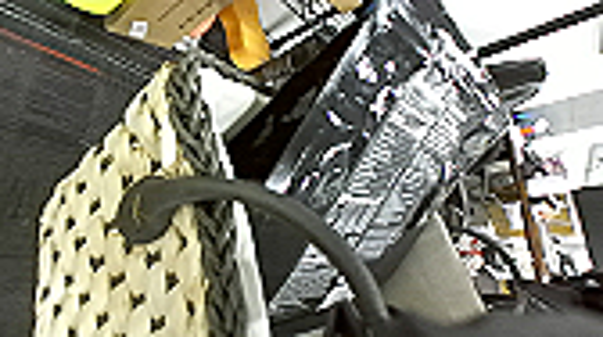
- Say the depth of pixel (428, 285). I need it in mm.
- Around 378 millimetres.
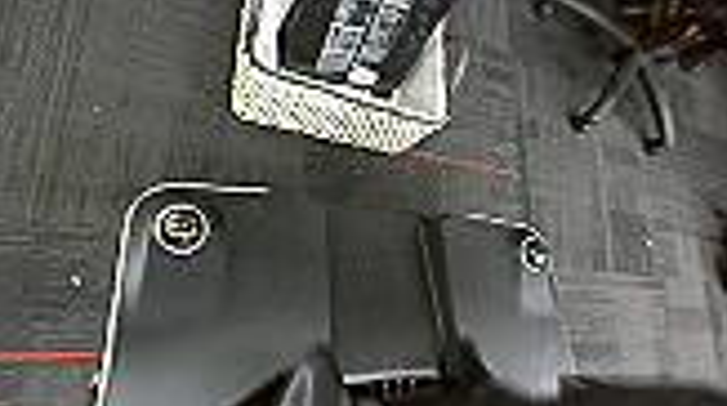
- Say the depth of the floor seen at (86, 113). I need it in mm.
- Around 654 millimetres.
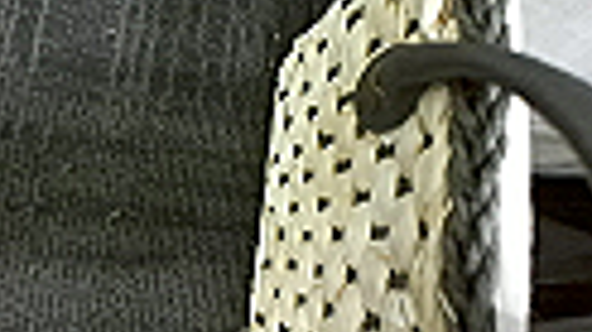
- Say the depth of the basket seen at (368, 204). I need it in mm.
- Around 158 millimetres.
